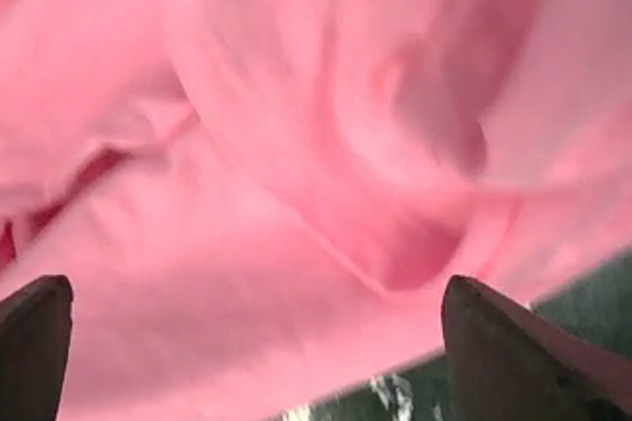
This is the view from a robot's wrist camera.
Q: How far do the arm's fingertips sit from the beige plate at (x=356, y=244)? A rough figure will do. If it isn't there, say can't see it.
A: can't see it
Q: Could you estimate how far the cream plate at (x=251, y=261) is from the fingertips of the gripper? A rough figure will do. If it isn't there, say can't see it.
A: can't see it
Q: How deep is the pink cloth at (x=276, y=92) relative to the fingertips, in the gripper's pointing direction? A rough figure will do. If it isn't there, say can't see it.
A: Around 9 cm
